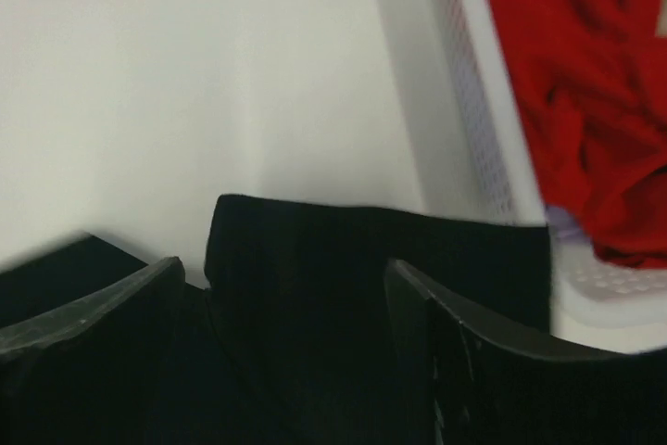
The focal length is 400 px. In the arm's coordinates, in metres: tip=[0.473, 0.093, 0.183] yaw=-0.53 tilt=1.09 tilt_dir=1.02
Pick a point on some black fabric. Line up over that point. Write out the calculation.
Black fabric: at (296, 255)
Spot straight below the gripper: (283, 282)
Gap right in the picture ≈ 0.008 m
Gap up in the picture ≈ 0.016 m
Picture right, in the arm's axes = (cos(yaw), sin(yaw)) = (cos(-0.53), sin(-0.53)) = (0.863, -0.506)
Picture up, in the arm's axes = (-sin(yaw), cos(yaw)) = (0.506, 0.863)
Move = gap right × picture right + gap up × picture up = 0.008 × (0.863, -0.506) + 0.016 × (0.506, 0.863) = (0.015, 0.010) m
Goal = tip + move = (0.473, 0.093) + (0.015, 0.010) = (0.488, 0.103) m
Length of the move = √(0.015² + 0.010²) = 0.018 m
Lined up before the move (within 0.02 m)? 0.018 < 0.02, so yes
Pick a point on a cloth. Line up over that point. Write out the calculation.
Cloth: at (602, 76)
Spot straight below the gripper: (283, 282)
Gap right in the picture ≈ 0.178 m
Gap up in the picture ≈ 0.111 m
Picture right, in the arm's axes = (cos(yaw), sin(yaw)) = (cos(-0.53), sin(-0.53)) = (0.863, -0.506)
Picture up, in the arm's axes = (-sin(yaw), cos(yaw)) = (0.506, 0.863)
Move = gap right × picture right + gap up × picture up = 0.178 × (0.863, -0.506) + 0.111 × (0.506, 0.863) = (0.210, 0.006) m
Goal = tip + move = (0.473, 0.093) + (0.210, 0.006) = (0.683, 0.099) m
Length of the move = √(0.210² + 0.006²) = 0.210 m
Lined up before the move (within 0.02 m)? 0.210 ≥ 0.02, so no
